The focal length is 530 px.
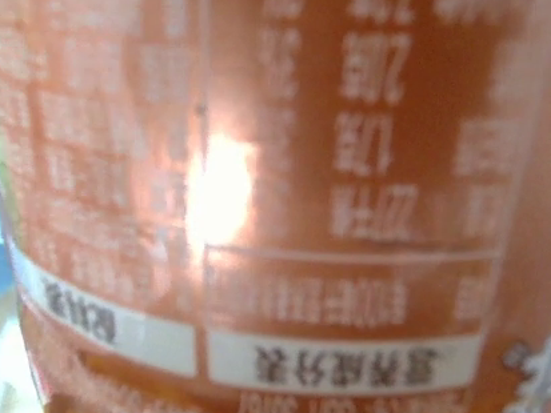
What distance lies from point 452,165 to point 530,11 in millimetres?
11

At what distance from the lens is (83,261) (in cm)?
4.3

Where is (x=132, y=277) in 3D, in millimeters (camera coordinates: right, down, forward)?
(-11, 6, 42)

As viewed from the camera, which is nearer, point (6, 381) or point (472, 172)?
point (472, 172)

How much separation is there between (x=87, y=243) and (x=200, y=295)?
0.010 metres

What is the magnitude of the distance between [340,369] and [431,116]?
0.020 meters

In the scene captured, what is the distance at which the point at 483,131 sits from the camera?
36 mm

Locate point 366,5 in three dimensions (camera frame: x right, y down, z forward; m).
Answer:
(0.006, -0.013, 0.033)

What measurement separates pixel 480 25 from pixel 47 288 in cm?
4.1

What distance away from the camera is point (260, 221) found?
1.50 inches

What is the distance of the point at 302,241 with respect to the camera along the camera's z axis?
38mm

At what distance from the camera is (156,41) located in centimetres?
3.6

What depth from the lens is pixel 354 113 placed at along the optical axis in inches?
1.38

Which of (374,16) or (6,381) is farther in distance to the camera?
(6,381)

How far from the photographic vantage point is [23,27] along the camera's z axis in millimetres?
40

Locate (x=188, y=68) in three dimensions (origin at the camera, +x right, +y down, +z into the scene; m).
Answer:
(-0.006, -0.009, 0.036)

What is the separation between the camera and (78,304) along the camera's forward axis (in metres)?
0.045

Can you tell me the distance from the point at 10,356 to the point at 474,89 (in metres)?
0.237

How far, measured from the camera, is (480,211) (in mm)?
38

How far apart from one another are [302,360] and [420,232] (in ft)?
0.044
